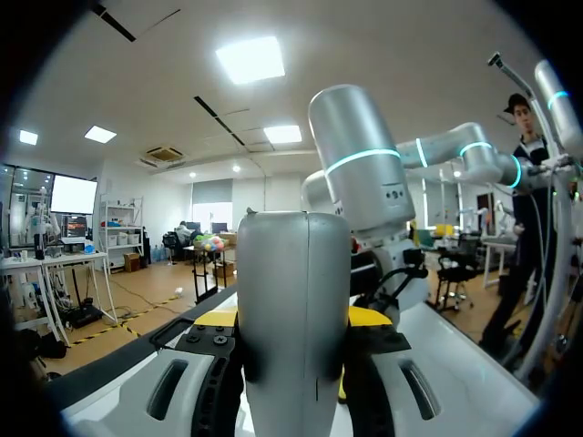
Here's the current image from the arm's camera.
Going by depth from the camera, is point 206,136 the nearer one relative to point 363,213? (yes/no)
No.
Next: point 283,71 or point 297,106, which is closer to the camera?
Point 283,71 is nearer the lens.
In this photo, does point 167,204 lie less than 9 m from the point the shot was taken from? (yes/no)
Yes.
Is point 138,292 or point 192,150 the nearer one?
Point 138,292 sits closer.
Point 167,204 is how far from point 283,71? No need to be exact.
About 4.8 m, straight-line.
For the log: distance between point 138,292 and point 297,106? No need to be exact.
Around 3.6 m, point to point.
